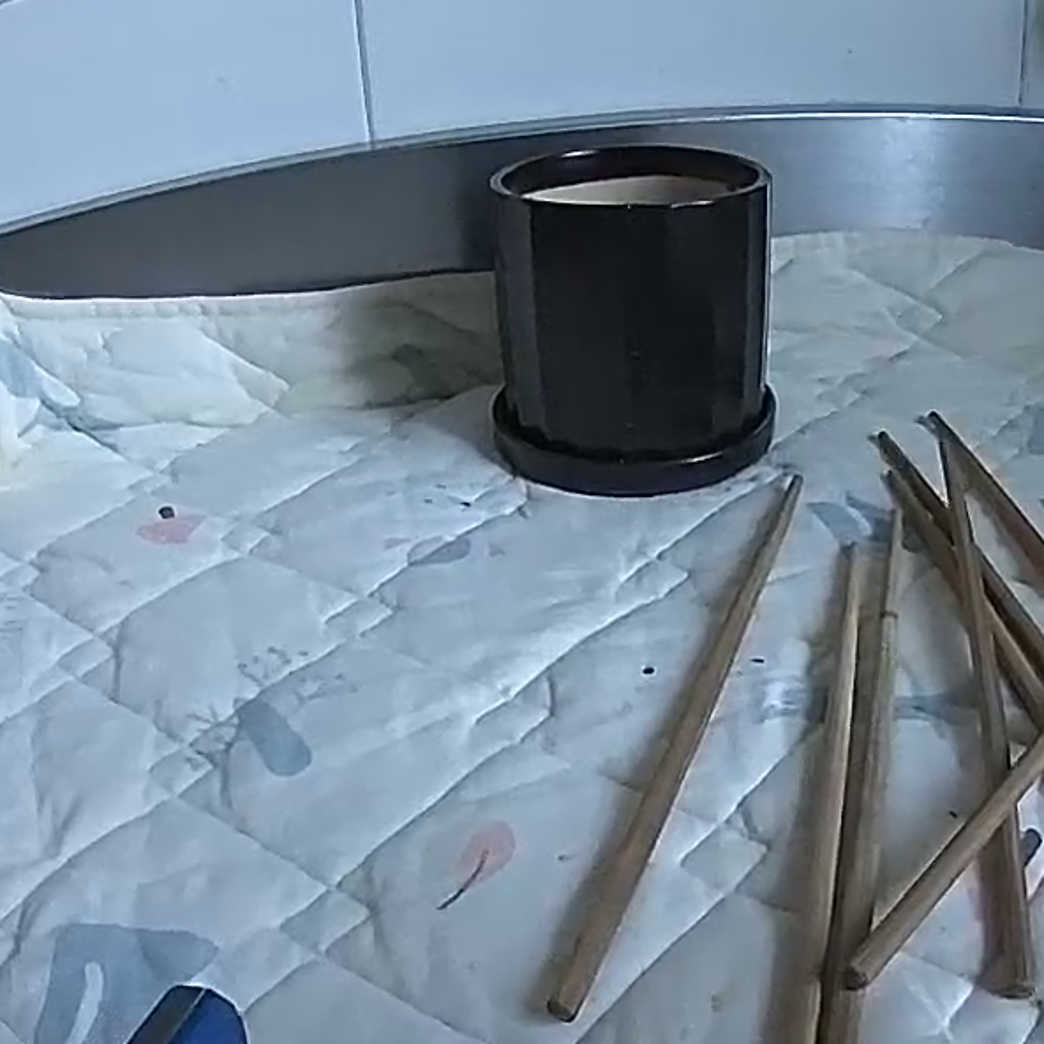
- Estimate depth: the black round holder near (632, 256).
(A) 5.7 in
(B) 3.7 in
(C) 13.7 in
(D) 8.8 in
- C
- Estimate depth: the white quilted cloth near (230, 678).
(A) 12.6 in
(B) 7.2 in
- A
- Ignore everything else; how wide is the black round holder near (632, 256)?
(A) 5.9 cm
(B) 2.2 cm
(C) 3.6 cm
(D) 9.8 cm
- D
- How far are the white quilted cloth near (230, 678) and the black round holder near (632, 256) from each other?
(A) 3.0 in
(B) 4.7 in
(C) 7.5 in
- C
